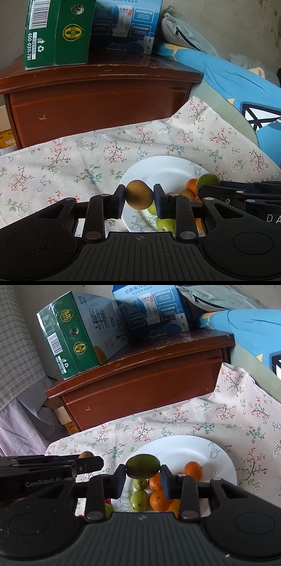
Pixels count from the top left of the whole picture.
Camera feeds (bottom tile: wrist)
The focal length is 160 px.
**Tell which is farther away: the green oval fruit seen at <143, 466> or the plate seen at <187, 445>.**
the plate

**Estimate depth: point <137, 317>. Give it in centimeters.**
48.8 centimeters

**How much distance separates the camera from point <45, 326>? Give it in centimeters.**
28.2 centimeters

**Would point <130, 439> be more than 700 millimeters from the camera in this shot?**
no

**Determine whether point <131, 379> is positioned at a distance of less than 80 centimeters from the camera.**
yes

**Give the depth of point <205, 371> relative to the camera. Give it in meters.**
0.356 meters

